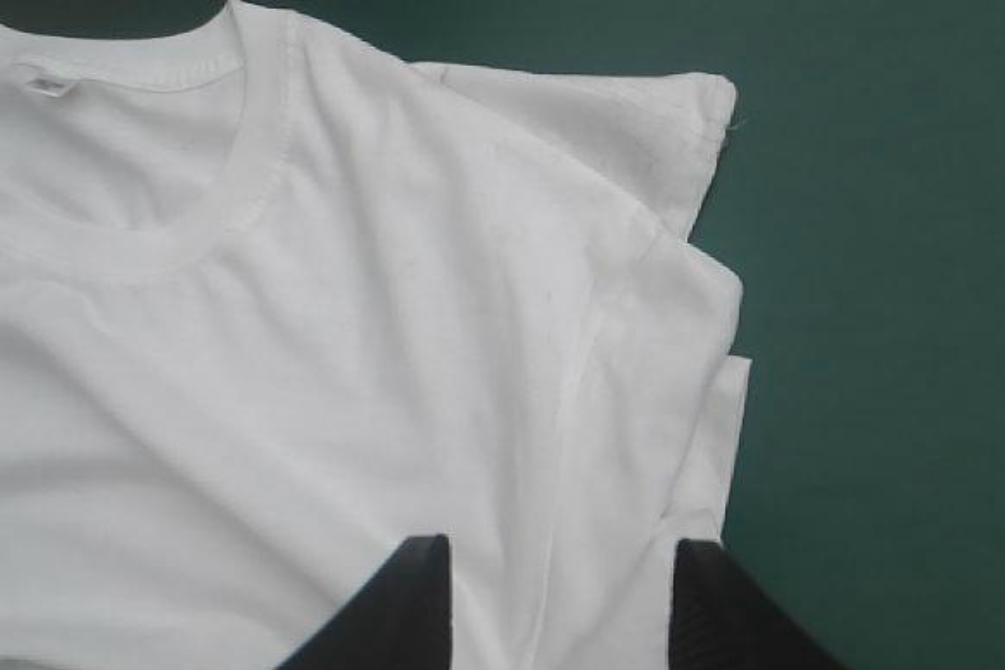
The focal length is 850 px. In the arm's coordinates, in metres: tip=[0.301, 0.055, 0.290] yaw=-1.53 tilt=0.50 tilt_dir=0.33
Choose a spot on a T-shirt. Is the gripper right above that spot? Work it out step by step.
T-shirt: pixel (342, 297)
Going straight down, the gripper lands at: (632, 522)
Offset right in the picture ≈ -0.118 m
Offset up in the picture ≈ 0.087 m
Picture right, in the arm's axes = (cos(yaw), sin(yaw)) = (cos(-1.53), sin(-1.53)) = (0.041, -0.999)
Picture up, in the arm's axes = (-sin(yaw), cos(yaw)) = (0.999, 0.041)
Move = offset right × picture right + offset up × picture up = -0.118 × (0.041, -0.999) + 0.087 × (0.999, 0.041) = (0.082, 0.121) m
Goal = tip + move = (0.301, 0.055) + (0.082, 0.121) = (0.383, 0.176) m
Length of the move = √(0.082² + 0.121²) = 0.146 m
Lined up (within 0.02 m)? 0.146 ≥ 0.02, so no
